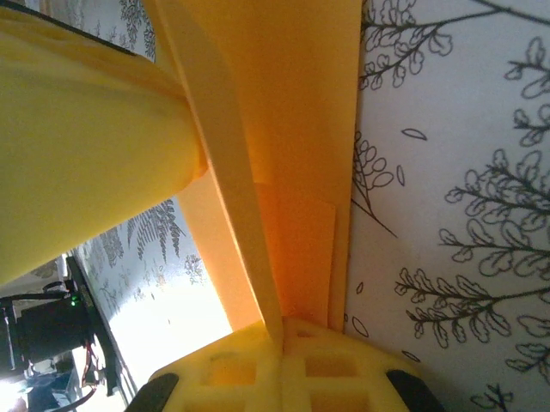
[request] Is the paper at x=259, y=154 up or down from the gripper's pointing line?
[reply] up
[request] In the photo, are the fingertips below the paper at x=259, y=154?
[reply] yes
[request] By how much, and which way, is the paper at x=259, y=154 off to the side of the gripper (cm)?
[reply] 0.6 cm to the left
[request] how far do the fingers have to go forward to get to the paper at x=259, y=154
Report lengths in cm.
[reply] 1.7 cm
